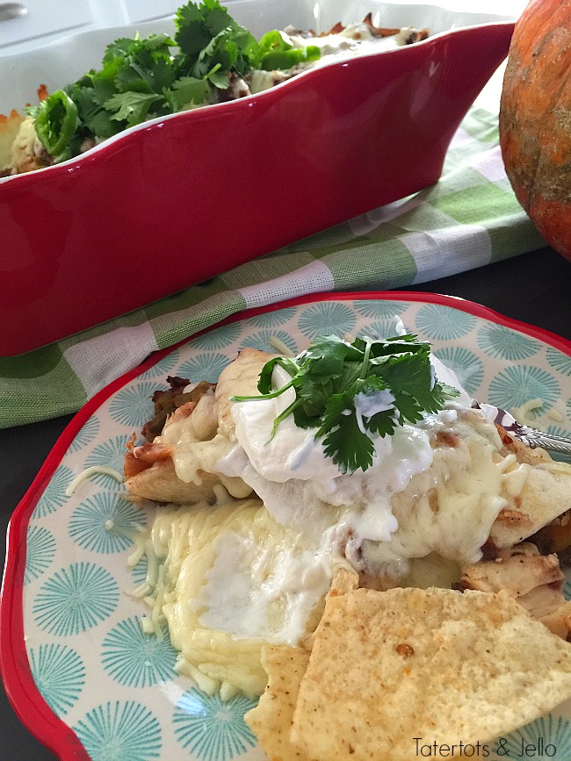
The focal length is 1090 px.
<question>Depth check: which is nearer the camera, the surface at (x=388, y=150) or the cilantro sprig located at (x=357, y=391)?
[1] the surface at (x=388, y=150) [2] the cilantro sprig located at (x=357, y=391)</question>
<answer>2</answer>
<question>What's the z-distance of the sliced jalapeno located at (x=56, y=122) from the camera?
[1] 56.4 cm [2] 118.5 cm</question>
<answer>1</answer>
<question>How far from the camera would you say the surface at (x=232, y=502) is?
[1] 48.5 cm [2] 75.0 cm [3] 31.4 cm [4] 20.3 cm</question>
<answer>1</answer>
